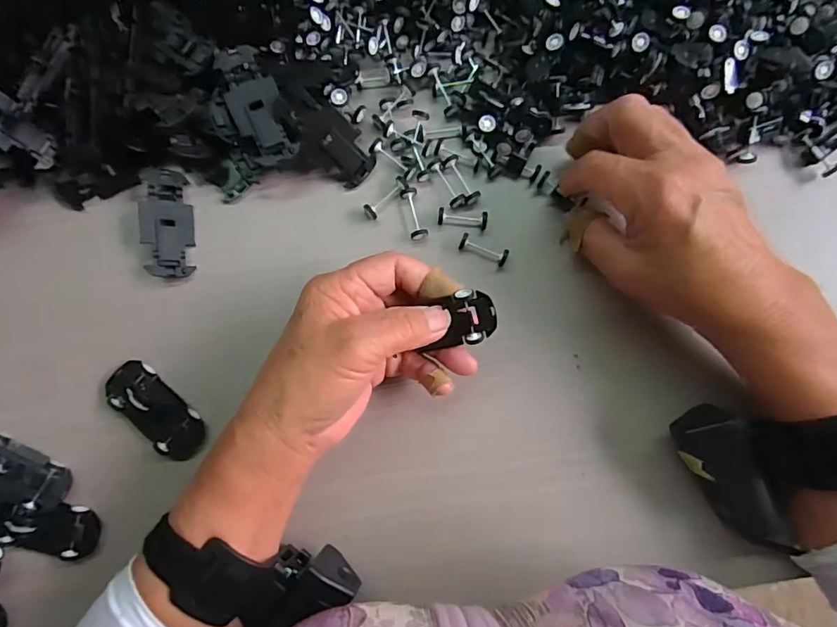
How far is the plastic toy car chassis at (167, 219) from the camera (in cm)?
30.5
